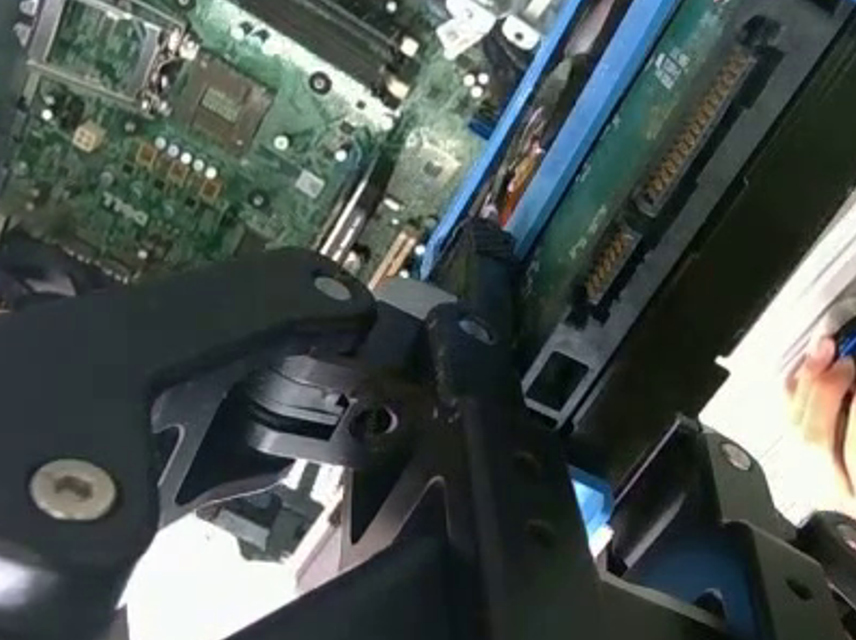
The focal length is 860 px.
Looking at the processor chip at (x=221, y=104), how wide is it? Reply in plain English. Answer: The true width of the processor chip at (x=221, y=104) is 0.041 meters.
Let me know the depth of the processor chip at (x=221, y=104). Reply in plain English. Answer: From the viewpoint of this photo, the processor chip at (x=221, y=104) is 0.440 meters away.
